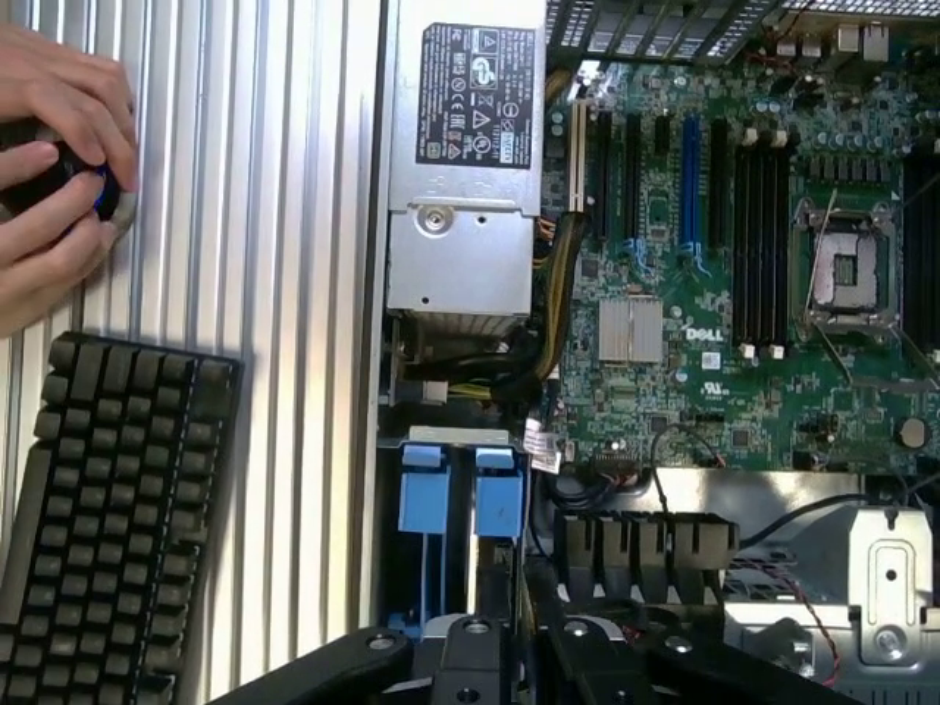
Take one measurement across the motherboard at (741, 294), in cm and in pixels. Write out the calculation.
Physical size ≈ 28.0 cm
Endpoints: (741, 66), (741, 467)
Size in the image = 467 − 66 = 401 px
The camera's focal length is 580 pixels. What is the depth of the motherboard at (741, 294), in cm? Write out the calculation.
Distance from the camera = focal length × physical size / size in the image = 580 × 28.0 / 401 = 40.5 cm
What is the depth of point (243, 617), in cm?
40.5
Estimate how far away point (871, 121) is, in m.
0.407
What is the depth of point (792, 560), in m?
0.365
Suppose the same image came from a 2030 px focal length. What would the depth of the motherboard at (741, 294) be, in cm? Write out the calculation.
Distance from the camera = focal length × physical size / size in the image = 2030 × 28.0 / 401 = 141.7 cm
